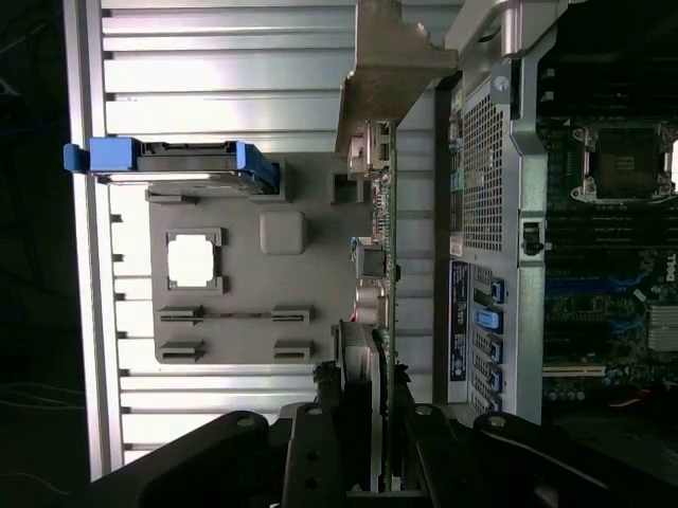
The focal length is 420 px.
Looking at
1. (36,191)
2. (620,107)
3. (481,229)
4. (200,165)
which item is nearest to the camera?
(200,165)

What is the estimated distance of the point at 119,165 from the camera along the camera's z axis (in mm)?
254

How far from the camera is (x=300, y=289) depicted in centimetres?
41.4

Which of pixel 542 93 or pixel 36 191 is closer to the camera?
pixel 542 93

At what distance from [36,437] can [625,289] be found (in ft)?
5.434

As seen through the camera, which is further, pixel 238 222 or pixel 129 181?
pixel 238 222

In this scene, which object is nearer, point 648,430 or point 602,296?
point 648,430

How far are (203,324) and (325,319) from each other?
0.399 ft

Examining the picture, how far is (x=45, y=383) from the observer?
131.1 centimetres

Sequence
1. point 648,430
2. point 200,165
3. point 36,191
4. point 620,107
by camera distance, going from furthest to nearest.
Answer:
point 36,191, point 620,107, point 648,430, point 200,165

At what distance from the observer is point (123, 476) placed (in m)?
0.079

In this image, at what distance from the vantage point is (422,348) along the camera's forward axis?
1.381 feet

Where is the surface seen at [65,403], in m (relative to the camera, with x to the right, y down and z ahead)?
(-0.869, 0.461, 1.314)

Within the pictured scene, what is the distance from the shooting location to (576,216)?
1.284 ft

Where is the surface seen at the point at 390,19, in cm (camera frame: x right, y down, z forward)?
(1.3, -5.9, 10.2)

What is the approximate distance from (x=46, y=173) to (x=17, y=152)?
0.360ft

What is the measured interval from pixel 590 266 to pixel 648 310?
7.3cm

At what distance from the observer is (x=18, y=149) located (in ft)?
4.170

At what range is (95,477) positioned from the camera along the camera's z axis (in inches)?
17.20

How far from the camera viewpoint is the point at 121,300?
16.76 inches

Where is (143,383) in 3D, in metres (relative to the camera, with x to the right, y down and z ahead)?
(-0.202, 0.130, 0.431)

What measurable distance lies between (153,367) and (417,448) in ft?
1.326

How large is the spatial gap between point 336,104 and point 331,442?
1.207 feet
